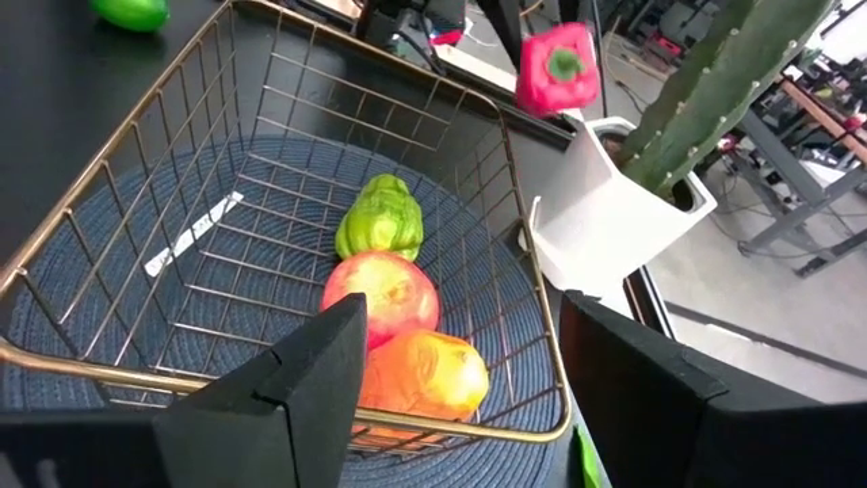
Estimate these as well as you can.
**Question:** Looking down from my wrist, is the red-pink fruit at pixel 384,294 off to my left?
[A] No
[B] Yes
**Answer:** B

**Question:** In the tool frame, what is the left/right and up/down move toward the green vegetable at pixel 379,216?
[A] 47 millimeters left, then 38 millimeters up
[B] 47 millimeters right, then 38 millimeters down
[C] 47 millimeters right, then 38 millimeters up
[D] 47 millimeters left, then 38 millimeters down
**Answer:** D

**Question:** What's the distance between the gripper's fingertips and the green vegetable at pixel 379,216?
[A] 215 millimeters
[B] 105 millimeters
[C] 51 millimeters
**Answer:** A

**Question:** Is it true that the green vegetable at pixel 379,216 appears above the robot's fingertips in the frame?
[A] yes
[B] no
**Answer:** A

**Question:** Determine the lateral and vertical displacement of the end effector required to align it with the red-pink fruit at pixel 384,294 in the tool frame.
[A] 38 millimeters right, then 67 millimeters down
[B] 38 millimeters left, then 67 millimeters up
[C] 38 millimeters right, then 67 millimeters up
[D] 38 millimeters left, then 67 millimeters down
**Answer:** D

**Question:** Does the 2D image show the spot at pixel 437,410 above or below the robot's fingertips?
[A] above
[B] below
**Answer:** B

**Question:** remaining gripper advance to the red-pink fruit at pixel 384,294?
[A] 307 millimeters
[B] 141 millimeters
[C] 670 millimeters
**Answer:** B

